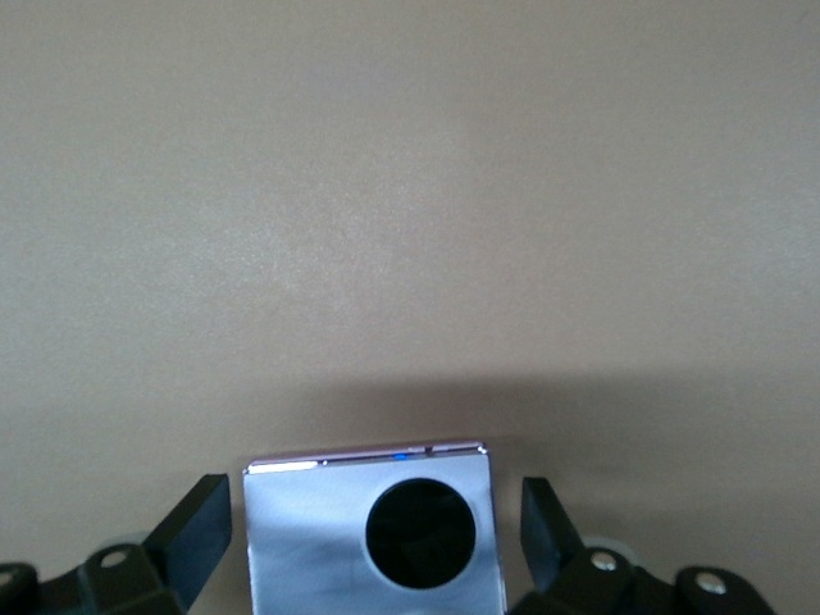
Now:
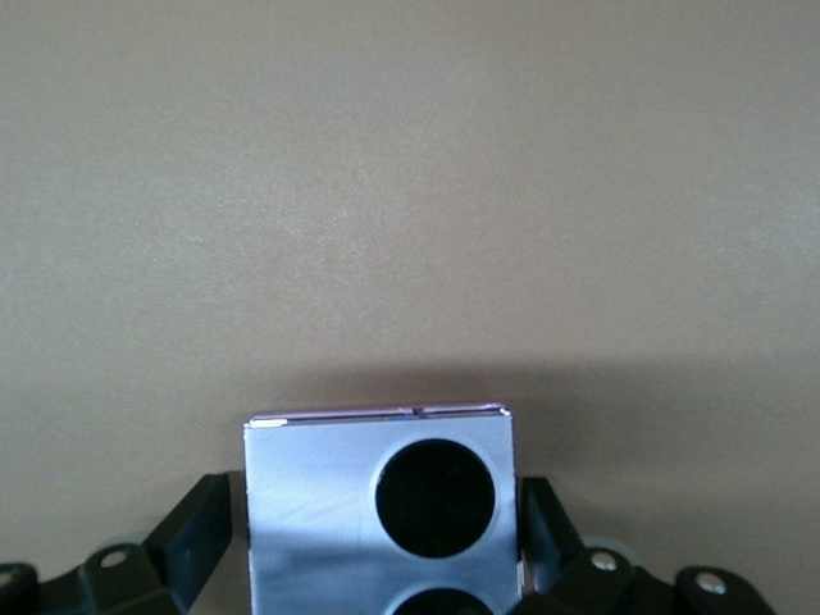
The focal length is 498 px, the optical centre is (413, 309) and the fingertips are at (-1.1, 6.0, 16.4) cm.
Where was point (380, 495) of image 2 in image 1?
[369, 531]
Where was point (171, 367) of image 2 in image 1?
[171, 380]
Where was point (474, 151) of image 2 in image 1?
[466, 172]
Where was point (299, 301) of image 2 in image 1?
[295, 318]
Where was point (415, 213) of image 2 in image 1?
[409, 234]
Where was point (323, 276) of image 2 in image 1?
[319, 294]
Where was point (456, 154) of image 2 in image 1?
[448, 175]
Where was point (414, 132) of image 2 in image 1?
[407, 153]
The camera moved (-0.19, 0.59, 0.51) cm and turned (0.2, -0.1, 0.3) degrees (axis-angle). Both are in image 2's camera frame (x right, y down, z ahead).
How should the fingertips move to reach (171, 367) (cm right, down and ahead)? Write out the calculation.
In image 1: (171, 380)
Lens distortion: small
Corrected for the turn = (171, 380) rotated by (-0.2, 0.1, -0.3) degrees = (172, 383)
Disparity in y = 383 - 367 = 16 px
Pixels from centre = 383 - 309 = 74 px
Depth = (focal length * move down - pixels from centre * move ahead) / disparity = (498 * 0.59 - 74 * 0.51) / 16 = (293.82 - 37.74) / 16 = 256.08 / 16 = 16.0 cm
Right of the camera = (x - centre x) * depth / focal length = (171 - 413) * 16.0 / 498 = -7.8 cm
Down from the camera = (y - centre y) * depth / focal length = (367 - 309) * 16.0 / 498 = 1.9 cm
Offset = (right, down, depth) - fingertips = (-7.8, 1.9, 16.0) - (-1.1, 6.0, 16.4) = (-6.7, -4.1, -0.4) cm
Would closing now pinch that exact spot? no
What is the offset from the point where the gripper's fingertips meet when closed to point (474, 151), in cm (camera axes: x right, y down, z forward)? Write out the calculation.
In image 1: (466, 172)
Lens distortion: small
Corrected for the turn = (466, 172) rotated by (-0.2, 0.1, -0.3) degrees = (466, 174)
Disparity in y = 174 - 151 = 23 px
Pixels from centre = 174 - 309 = -135 px
Depth = (focal length * move down - pixels from centre * move ahead) / disparity = (498 * 0.59 - (-135) * 0.51) / 23 = (293.82 - (-68.85)) / 23 = 362.67 / 23 = 15.8 cm
Right of the camera = (x - centre x) * depth / focal length = (474 - 413) * 15.8 / 498 = 1.9 cm
Down from the camera = (y - centre y) * depth / focal length = (151 - 309) * 15.8 / 498 = -5.0 cm
Offset = (right, down, depth) - fingertips = (1.9, -5.0, 15.8) - (-1.1, 6.0, 16.4) = (3.0, -11.0, -0.6) cm
Would closing now pinch that exact spot? no
